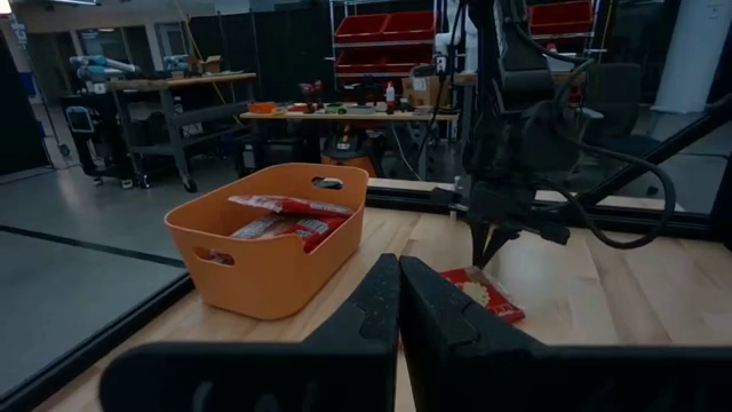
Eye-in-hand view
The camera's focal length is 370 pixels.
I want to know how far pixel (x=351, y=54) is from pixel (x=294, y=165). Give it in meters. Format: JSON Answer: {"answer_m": 4.52}
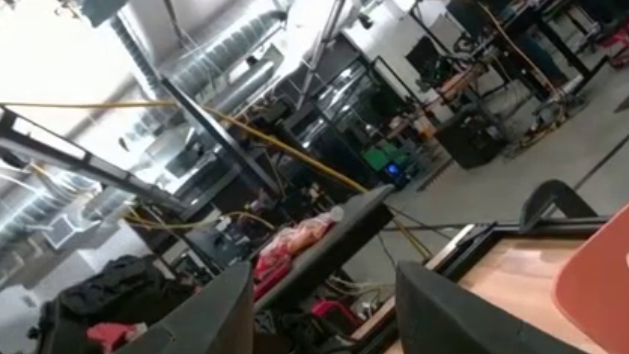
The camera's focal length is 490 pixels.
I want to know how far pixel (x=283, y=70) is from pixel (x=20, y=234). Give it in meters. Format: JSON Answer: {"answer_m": 2.93}
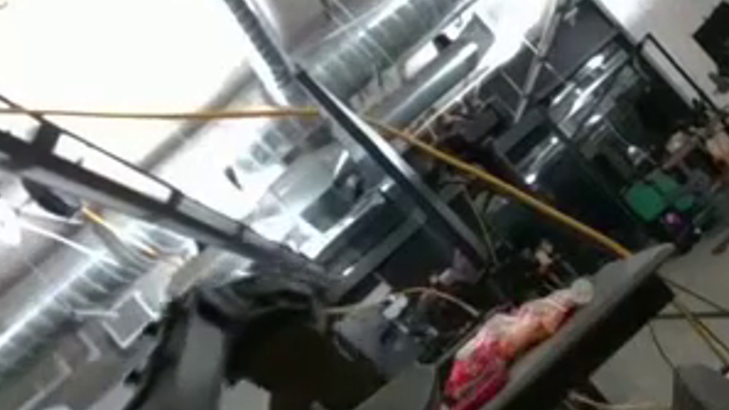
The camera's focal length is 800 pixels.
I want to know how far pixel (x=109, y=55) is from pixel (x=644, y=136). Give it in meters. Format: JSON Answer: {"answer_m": 3.09}
